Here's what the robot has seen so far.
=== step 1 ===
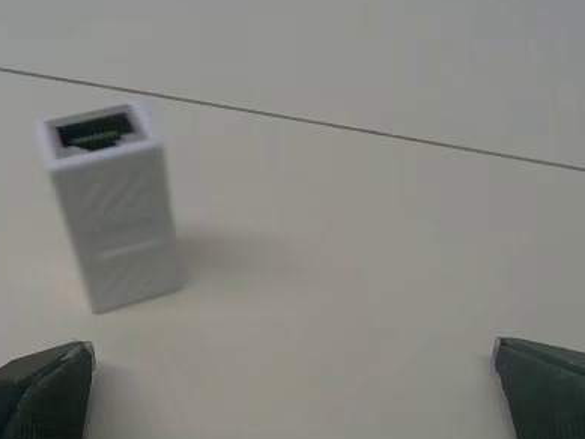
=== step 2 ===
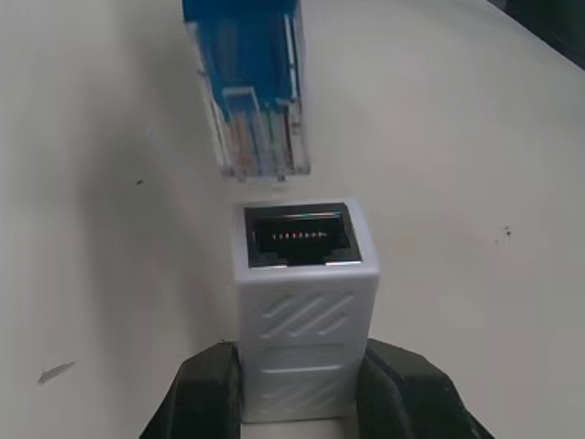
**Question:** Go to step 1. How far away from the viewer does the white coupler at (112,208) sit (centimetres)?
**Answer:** 10 centimetres

